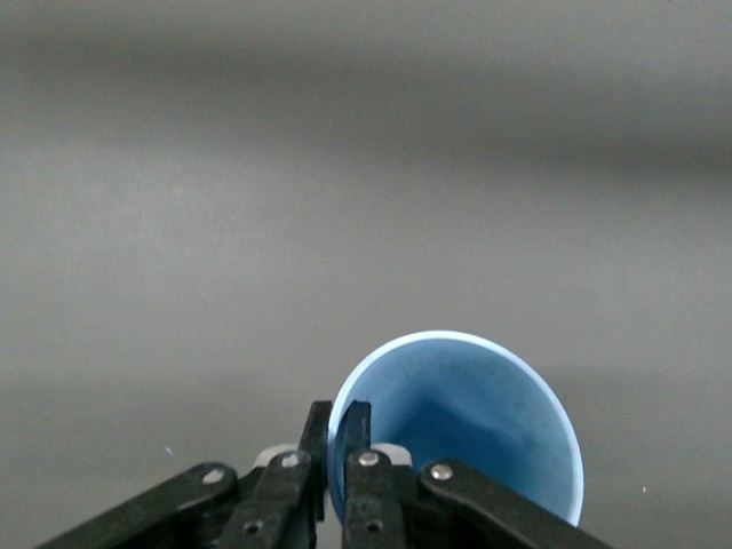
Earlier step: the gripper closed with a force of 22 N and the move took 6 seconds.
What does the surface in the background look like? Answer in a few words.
A plain grey surface
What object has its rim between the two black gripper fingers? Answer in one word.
Cup
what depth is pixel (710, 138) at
about 0.422 m
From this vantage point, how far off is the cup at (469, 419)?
about 0.189 m
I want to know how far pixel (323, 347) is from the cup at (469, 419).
about 0.232 m
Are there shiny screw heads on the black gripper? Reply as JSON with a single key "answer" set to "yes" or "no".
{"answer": "yes"}
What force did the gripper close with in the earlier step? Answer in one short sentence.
The gripper closed with a force of 22 N.
